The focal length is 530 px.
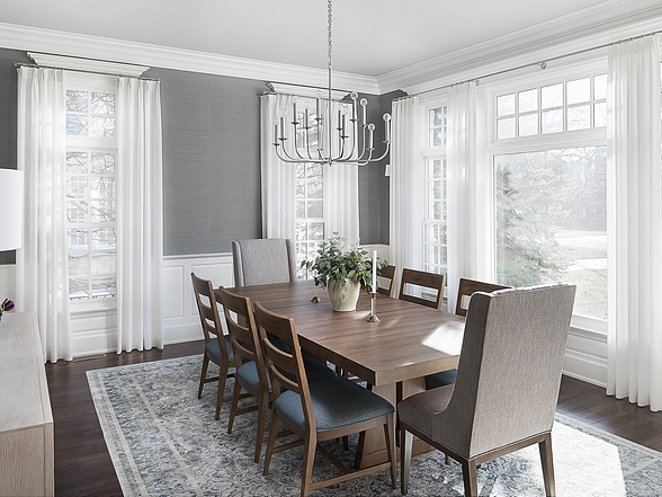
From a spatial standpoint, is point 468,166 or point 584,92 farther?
point 468,166

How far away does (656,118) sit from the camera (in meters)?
3.53

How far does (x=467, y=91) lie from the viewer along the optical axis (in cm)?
497

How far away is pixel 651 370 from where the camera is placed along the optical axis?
3570 mm

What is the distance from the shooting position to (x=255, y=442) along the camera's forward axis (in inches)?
120

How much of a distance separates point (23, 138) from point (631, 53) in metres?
4.75

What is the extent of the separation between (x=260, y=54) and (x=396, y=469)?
4.08m

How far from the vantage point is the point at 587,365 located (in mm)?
4156

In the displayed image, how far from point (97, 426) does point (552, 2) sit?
420 cm

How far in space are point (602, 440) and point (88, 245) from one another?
438 cm

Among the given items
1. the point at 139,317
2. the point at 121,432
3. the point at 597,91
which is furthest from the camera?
the point at 139,317

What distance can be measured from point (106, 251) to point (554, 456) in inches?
161

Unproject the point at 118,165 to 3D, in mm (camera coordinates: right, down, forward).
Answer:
(-1952, -766, 4875)

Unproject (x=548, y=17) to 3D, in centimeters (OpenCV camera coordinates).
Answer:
(167, -177, 406)

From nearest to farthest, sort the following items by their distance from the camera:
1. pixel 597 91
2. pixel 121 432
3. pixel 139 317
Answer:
pixel 121 432 → pixel 597 91 → pixel 139 317

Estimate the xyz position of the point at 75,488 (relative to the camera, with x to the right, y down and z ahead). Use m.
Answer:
(-1.26, 1.18, 2.62)

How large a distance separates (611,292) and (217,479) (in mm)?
2980

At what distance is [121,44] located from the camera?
482 cm

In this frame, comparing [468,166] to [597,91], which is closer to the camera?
[597,91]

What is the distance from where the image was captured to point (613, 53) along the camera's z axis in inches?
149

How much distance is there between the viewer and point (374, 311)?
3093 millimetres

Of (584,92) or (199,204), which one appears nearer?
(584,92)

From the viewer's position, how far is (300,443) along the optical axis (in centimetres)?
270
